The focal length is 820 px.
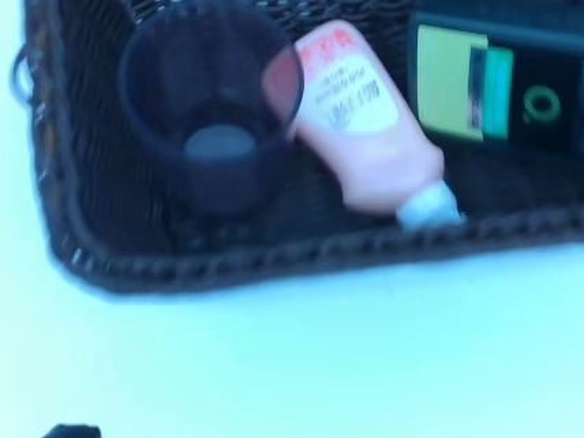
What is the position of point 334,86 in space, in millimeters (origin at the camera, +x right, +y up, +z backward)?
(20, 60, -377)

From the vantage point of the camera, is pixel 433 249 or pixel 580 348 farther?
pixel 580 348

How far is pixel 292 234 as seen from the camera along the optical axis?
1.306ft

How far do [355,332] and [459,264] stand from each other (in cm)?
5.9

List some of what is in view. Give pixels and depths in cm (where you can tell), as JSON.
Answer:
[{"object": "black bottle", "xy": [534, 82]}, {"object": "mauve cup", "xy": [203, 118], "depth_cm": 41.0}, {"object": "dark brown basket", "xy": [343, 247], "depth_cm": 30.7}, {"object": "pink bottle", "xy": [363, 133], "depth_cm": 37.0}]

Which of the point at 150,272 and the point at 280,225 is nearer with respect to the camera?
the point at 150,272

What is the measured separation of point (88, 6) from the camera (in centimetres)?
39.4

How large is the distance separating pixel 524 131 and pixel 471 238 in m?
0.10

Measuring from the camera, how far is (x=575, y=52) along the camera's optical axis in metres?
0.34

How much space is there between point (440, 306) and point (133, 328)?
14.2cm

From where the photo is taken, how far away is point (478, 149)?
410 millimetres

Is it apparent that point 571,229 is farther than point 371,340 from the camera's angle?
No

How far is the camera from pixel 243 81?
0.40m

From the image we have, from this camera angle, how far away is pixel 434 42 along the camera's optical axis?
37.3 cm

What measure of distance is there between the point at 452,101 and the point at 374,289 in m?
0.10

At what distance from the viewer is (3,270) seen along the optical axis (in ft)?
1.29

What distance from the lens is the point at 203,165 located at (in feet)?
1.12

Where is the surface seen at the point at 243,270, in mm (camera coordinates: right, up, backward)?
(-18, -19, -311)
